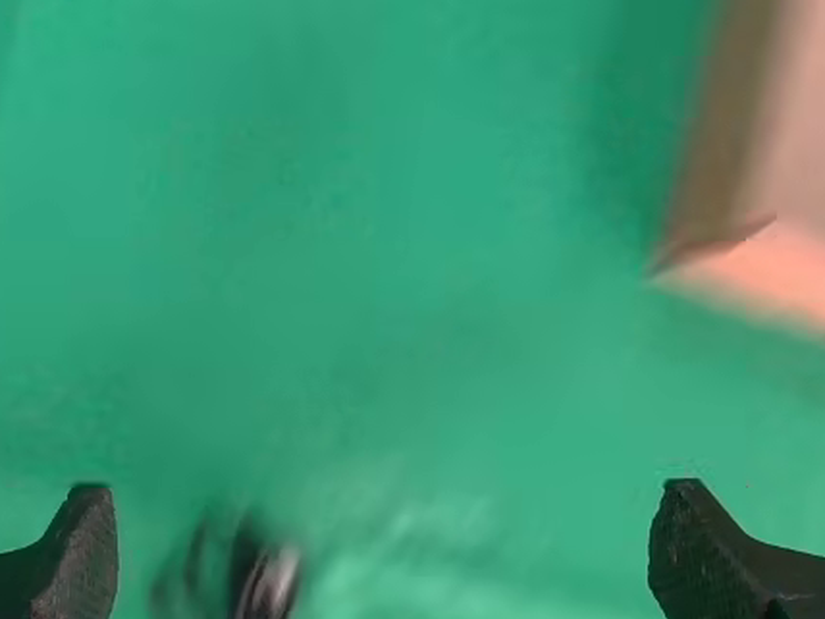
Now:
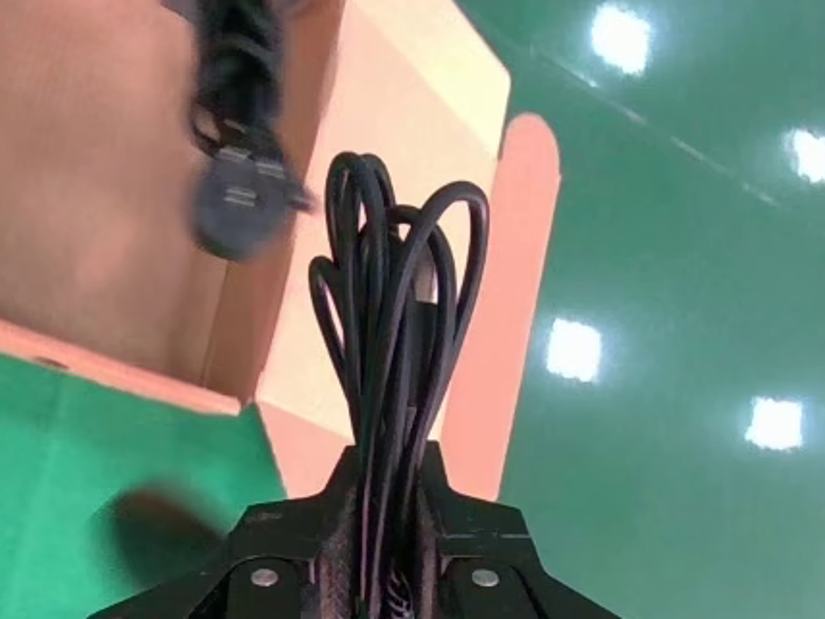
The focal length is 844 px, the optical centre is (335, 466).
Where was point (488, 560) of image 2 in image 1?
on the gripper
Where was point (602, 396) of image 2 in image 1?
out of view
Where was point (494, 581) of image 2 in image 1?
on the gripper
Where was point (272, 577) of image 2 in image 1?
on the gripper
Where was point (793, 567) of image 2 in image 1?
out of view
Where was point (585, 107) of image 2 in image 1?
out of view
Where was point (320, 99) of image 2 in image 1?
out of view
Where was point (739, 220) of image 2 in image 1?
out of view
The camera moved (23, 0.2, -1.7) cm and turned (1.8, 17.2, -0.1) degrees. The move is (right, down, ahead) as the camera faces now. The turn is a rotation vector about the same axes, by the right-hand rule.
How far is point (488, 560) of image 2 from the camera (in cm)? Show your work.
In image 1: it moves with the camera, so can't triangulate
Depth by eye ≈ 11.7 cm
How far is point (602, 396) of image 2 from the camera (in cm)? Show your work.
In image 1: out of view, so can't triangulate
Depth by eye ≈ 61.9 cm
